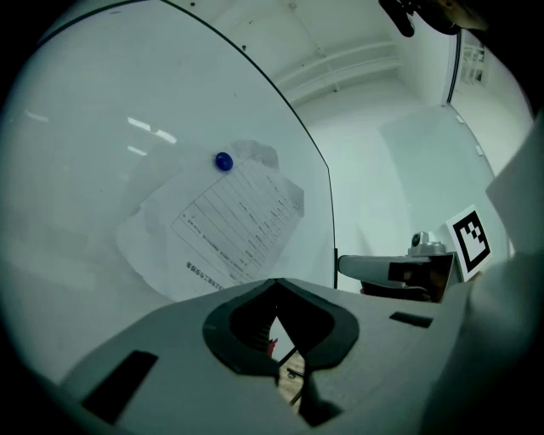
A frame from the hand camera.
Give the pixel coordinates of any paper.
(229, 225)
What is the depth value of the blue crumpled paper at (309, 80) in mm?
I can't tell, because I don't see any blue crumpled paper.
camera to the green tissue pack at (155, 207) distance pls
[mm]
I don't see the green tissue pack anywhere in the frame.
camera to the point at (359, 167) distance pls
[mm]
about 1093 mm
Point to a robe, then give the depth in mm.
This photo doesn't show any robe.
